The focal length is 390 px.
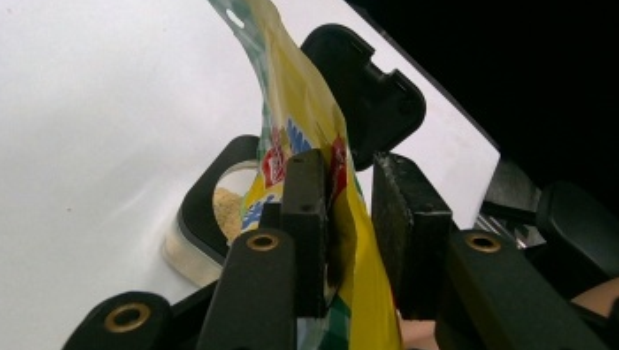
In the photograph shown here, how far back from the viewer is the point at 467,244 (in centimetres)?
7.3

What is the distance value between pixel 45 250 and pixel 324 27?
0.21 meters

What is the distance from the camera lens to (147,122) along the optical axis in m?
0.29

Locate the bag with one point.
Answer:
[298,117]

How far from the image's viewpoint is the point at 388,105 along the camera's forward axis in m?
0.20

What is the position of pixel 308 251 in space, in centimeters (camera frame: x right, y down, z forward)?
(0.0, 1.6, 8.0)

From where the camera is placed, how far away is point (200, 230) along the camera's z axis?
0.19m

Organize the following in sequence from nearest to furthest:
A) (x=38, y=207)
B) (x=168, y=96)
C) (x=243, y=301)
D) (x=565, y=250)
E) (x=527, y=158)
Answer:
(x=243, y=301) → (x=38, y=207) → (x=168, y=96) → (x=565, y=250) → (x=527, y=158)

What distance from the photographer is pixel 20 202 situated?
0.23 m

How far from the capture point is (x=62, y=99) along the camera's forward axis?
268 mm

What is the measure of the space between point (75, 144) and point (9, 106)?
1.78 inches

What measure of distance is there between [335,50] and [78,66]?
0.675 feet

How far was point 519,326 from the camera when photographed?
2.12 inches

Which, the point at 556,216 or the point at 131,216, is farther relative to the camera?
the point at 556,216

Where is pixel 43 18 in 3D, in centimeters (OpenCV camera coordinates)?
(-19.7, -11.6, 28.4)

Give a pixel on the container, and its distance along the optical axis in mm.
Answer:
(216, 205), 204 mm

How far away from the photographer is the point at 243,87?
1.121ft

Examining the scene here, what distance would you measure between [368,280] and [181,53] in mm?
301
